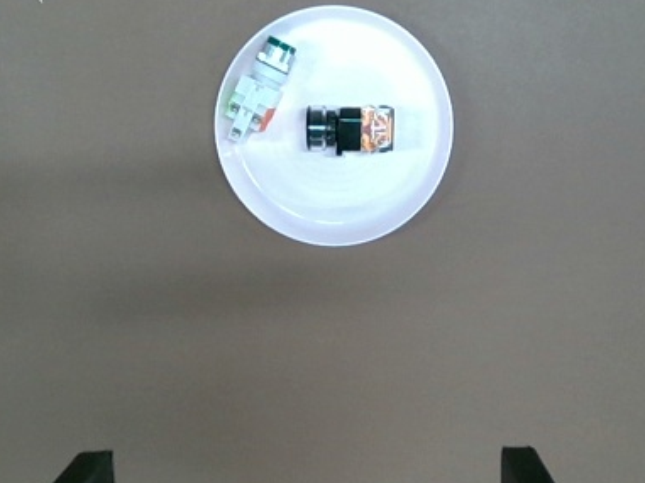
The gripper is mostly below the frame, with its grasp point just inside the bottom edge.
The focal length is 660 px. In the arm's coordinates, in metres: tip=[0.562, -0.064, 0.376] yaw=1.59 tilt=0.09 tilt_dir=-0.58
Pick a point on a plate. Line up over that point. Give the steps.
Plate: at (322, 199)
Going straight down, the gripper lands at: (356, 208)
Error right in the image ≈ -0.028 m
Error up in the image ≈ 0.008 m
Image right, in the arm's axes = (cos(yaw), sin(yaw)) = (cos(1.59), sin(1.59)) = (-0.019, 1.000)
Image up, in the arm's axes = (-sin(yaw), cos(yaw)) = (-1.000, -0.019)
Move = error right × image right + error up × image up = -0.028 × (-0.019, 1.000) + 0.008 × (-1.000, -0.019) = (-0.007, -0.028) m
Goal = tip + move = (0.562, -0.064) + (-0.007, -0.028) = (0.555, -0.092) m
Length of the move = √((-0.007)² + (-0.028)²) = 0.029 m
Already lined up (within 0.02 m)? 0.029 ≥ 0.02, so no
